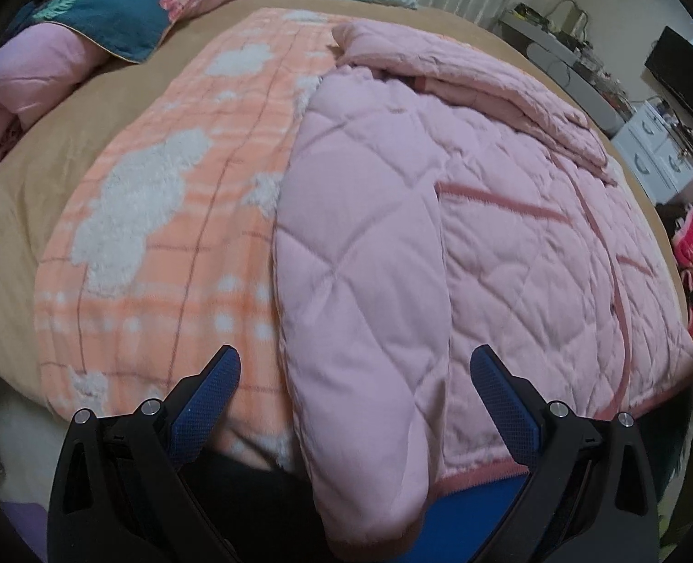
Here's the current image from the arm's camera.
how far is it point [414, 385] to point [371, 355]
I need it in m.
0.028
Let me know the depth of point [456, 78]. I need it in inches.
9.1
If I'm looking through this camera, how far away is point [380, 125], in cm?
17.1
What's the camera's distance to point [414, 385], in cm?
11.6
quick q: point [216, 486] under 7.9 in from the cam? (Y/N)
Y
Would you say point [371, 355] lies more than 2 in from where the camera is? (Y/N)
Y
